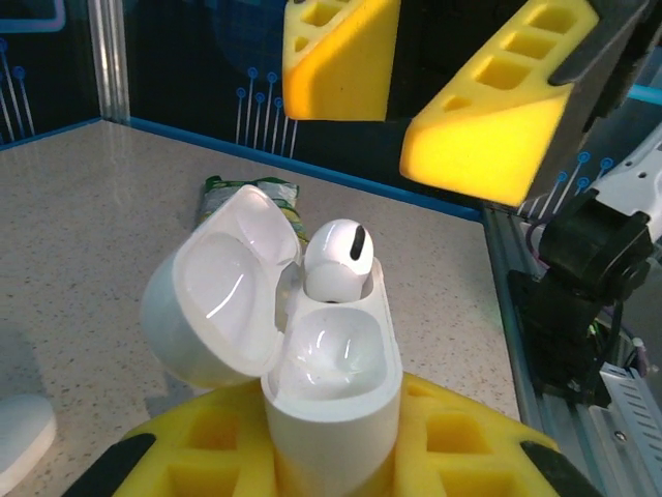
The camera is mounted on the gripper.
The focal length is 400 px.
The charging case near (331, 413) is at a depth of 6 cm.
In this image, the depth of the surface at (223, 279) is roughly 7 cm.
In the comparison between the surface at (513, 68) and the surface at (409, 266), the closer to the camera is the surface at (513, 68).
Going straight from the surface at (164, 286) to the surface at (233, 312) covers 1 cm.
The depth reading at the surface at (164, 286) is 6 cm.
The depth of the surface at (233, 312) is 6 cm.
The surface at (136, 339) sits 33 cm from the camera.
